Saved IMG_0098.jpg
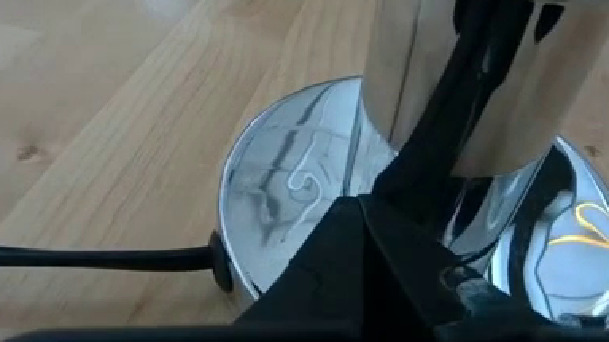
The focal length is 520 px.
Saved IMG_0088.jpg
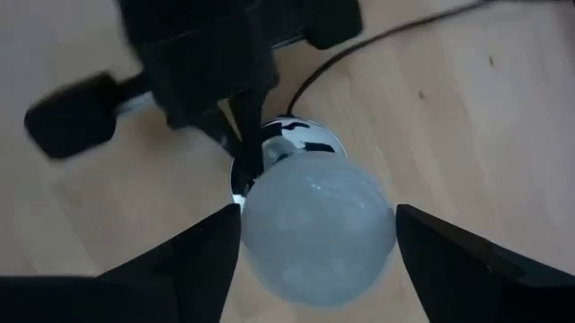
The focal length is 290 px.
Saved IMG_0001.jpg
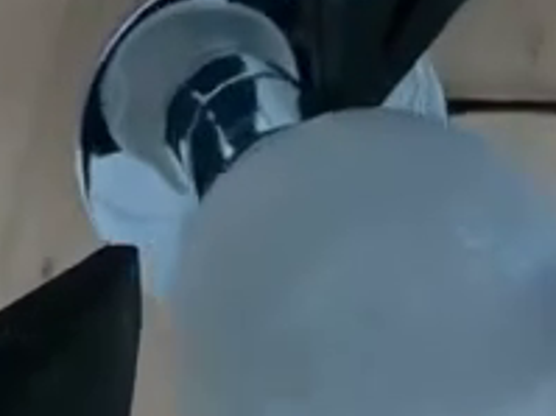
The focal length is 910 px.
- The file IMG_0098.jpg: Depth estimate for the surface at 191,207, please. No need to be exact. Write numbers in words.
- six inches
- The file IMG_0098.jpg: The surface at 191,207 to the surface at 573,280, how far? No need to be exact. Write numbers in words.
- four inches
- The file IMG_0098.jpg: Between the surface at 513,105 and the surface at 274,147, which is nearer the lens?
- the surface at 513,105
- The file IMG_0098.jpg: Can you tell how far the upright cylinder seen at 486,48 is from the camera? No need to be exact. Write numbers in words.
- three inches
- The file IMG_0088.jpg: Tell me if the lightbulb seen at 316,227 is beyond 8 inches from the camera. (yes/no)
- no
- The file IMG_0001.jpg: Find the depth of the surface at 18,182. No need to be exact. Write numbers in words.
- ten inches
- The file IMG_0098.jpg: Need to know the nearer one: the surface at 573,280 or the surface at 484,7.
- the surface at 484,7
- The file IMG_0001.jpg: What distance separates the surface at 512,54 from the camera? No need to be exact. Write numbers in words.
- ten inches
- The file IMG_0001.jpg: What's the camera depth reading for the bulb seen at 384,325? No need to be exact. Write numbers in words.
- four inches
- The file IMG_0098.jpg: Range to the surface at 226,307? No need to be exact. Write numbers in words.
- five inches
